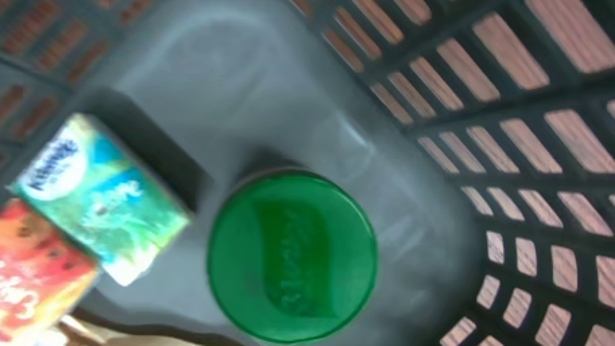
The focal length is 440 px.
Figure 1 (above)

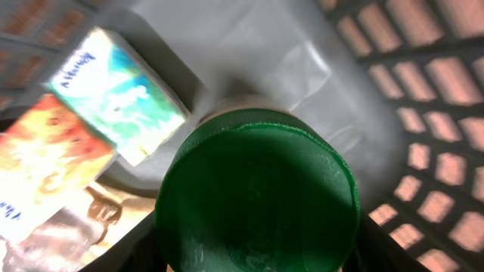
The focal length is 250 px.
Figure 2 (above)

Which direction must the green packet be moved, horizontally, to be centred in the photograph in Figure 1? Right.
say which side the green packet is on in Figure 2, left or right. Left.
